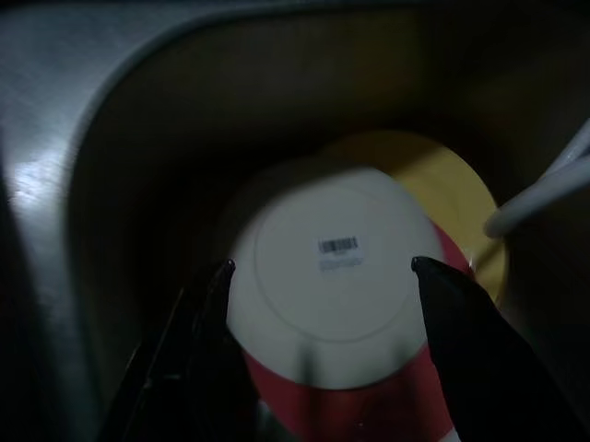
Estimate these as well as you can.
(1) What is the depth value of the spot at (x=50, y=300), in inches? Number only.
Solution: 4.3
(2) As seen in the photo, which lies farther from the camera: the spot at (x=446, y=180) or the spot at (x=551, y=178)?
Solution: spot at (x=446, y=180)
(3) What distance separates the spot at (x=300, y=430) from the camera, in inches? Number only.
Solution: 9.5
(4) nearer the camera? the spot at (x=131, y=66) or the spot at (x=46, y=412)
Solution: spot at (x=46, y=412)
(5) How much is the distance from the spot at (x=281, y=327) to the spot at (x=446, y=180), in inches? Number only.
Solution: 8.0
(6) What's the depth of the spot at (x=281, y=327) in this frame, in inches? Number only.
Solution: 9.9
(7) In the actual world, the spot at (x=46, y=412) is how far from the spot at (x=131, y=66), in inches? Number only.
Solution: 4.5
